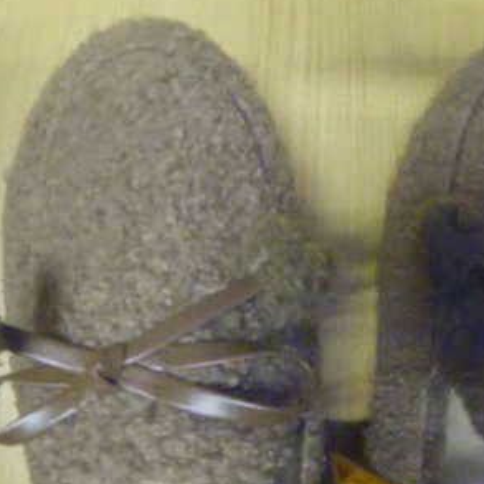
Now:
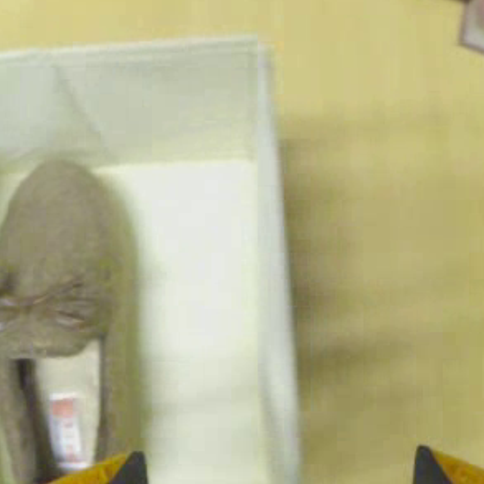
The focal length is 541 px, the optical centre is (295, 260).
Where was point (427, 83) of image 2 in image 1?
out of view
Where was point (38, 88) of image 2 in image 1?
out of view
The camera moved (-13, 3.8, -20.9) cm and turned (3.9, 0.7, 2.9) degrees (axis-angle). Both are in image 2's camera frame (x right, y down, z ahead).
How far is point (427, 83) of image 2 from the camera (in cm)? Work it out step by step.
Same point in image 1: out of view, so can't triangulate
Depth ≈ 41.3 cm
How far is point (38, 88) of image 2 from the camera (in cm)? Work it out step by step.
Same point in image 1: out of view, so can't triangulate
Depth ≈ 24.1 cm
